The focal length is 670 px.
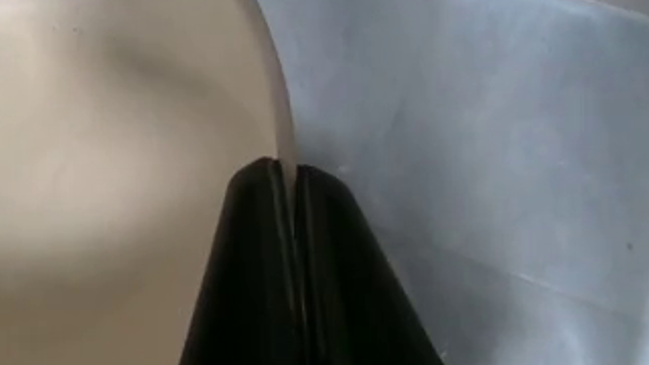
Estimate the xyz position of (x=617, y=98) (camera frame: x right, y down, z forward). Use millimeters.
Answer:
(278, -80, 680)

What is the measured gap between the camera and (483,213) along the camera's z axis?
2.294ft

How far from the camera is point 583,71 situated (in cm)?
68.1

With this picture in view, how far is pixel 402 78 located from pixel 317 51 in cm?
9.1

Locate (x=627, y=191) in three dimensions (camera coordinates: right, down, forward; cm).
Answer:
(29.0, 1.0, 68.4)

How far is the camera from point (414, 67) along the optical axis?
0.693 metres

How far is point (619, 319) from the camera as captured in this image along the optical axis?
2.270 ft

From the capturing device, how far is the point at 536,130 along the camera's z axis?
68.9 cm

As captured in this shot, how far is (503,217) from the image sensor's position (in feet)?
2.288

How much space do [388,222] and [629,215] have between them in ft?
0.755

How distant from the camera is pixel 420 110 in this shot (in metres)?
0.697

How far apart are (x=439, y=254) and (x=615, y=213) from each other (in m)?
0.171

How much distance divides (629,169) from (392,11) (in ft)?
0.909

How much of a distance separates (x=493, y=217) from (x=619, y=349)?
0.179 m

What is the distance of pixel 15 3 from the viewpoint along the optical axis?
0.162 meters

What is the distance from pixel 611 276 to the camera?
689 millimetres

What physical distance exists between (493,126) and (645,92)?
0.462 feet

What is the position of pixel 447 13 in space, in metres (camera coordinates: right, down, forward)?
(0.119, -0.168, 0.686)
